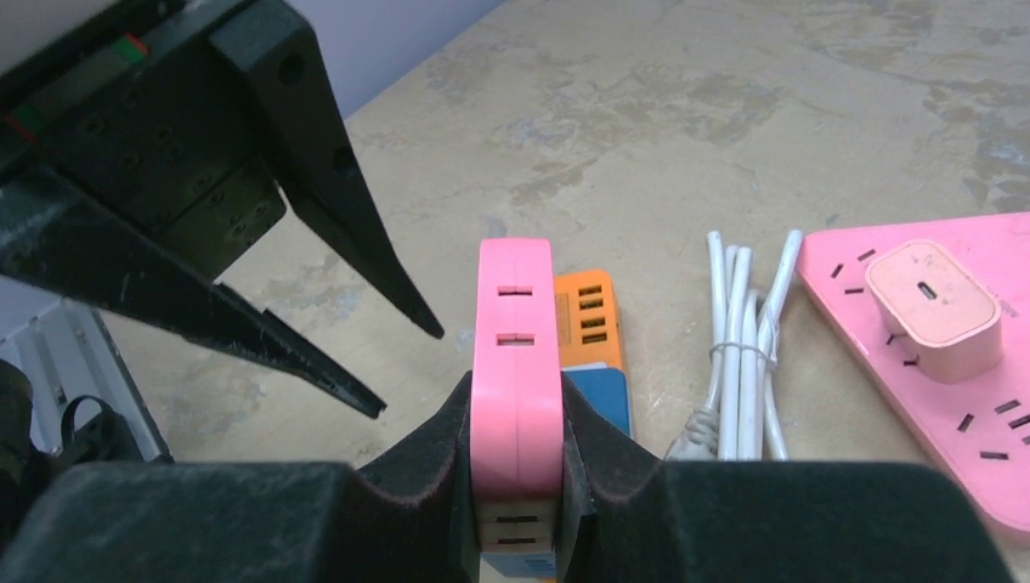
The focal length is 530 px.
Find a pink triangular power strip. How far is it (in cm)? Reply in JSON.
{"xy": [967, 418], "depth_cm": 19.9}
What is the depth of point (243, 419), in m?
0.344
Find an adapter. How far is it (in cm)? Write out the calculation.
Position in the image: (938, 309)
Edges: (905, 244), (974, 375)
Size in the image = √((974 - 905)² + (375 - 244)²) = 148 px
Actual size ≈ 5.6 cm
Distance = focal length × actual size / size in the image = 530 × 5.6 / 148 = 20.1 cm
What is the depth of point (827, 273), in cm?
25.7
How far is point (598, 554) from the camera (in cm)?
6.8
